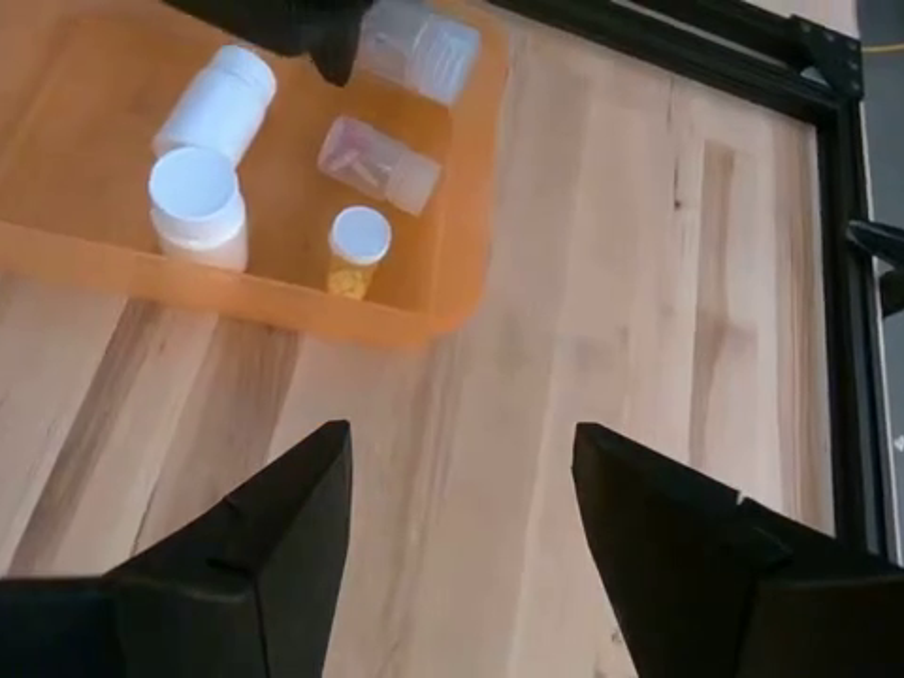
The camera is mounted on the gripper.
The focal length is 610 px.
Should the camera swing left or right to bring the white bottle at 217,119 toward the centre of the view?
Answer:
left
Sweeping your gaze from the left side of the picture, which of the white bottle at 217,119 or the cap at 358,238 would you notice earlier?
Answer:
the white bottle
